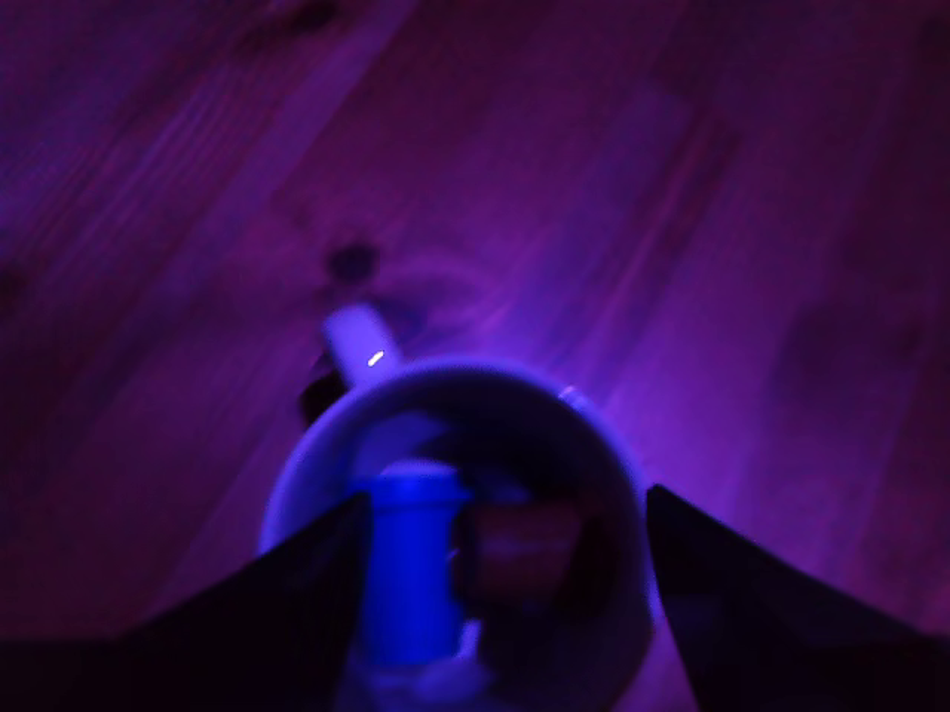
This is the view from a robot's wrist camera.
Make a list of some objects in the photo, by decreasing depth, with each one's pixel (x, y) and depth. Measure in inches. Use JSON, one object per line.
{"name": "blue plastic cylinder", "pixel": [411, 614], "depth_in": 5.9}
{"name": "red cylinder", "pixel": [502, 554], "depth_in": 5.9}

